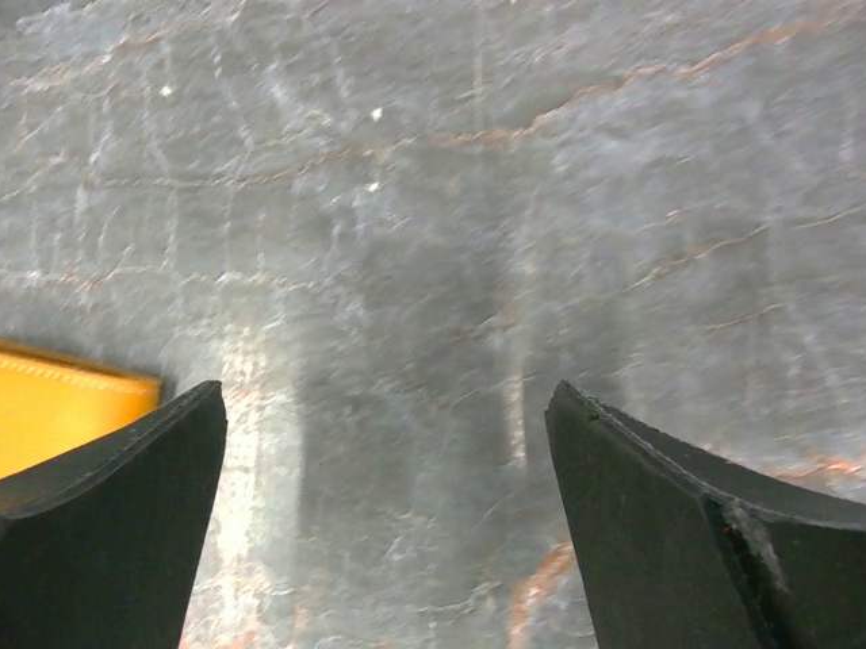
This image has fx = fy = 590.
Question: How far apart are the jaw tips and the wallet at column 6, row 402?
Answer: 0.120 m

